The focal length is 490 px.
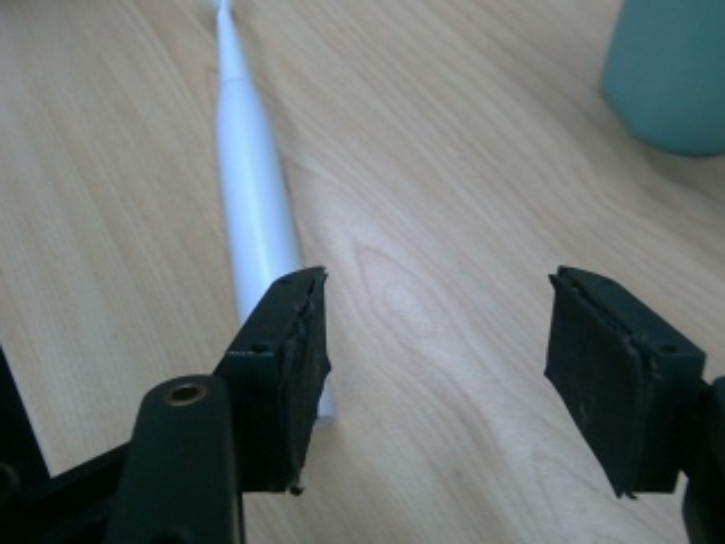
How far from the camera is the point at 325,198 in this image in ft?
0.676

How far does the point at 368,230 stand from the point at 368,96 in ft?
0.232

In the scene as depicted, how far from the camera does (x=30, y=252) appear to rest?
209 mm

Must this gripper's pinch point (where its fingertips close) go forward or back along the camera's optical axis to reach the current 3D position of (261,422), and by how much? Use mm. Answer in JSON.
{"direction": "back", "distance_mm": 37}

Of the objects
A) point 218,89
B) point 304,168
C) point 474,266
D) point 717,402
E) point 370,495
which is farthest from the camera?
point 218,89

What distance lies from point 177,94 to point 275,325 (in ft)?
0.651

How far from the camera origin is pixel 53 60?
0.256 metres

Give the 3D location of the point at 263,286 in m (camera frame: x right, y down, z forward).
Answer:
(-0.033, 0.005, 0.171)

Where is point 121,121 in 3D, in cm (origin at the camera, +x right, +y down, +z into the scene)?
(-11.1, -7.0, 23.5)

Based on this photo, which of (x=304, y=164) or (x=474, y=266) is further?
(x=304, y=164)

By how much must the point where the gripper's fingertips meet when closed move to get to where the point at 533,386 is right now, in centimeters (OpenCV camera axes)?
(4.2, 3.1, 5.4)

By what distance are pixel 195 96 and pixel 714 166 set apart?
0.761 ft

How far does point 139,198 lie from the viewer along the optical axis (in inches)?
8.48

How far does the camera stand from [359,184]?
8.16 inches

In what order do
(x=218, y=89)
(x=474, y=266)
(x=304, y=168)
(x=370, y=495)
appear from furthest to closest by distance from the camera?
1. (x=218, y=89)
2. (x=304, y=168)
3. (x=474, y=266)
4. (x=370, y=495)

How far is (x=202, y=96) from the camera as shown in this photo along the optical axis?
0.776ft

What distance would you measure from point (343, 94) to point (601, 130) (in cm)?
11.7

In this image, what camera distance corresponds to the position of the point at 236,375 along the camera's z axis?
0.239 ft

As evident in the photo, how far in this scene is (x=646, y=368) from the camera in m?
0.068

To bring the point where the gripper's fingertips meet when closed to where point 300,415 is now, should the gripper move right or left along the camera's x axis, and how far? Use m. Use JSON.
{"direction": "left", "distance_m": 0.027}

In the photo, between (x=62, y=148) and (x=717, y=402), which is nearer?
(x=717, y=402)

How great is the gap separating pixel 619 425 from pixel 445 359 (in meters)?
0.100

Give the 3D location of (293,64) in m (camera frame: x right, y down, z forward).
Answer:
(-0.033, -0.100, 0.240)

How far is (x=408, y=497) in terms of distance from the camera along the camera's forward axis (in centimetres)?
15.5

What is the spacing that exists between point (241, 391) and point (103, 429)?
13.0 cm

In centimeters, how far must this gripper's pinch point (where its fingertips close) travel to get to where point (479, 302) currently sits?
7.4

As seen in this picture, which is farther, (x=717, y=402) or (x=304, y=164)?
(x=304, y=164)
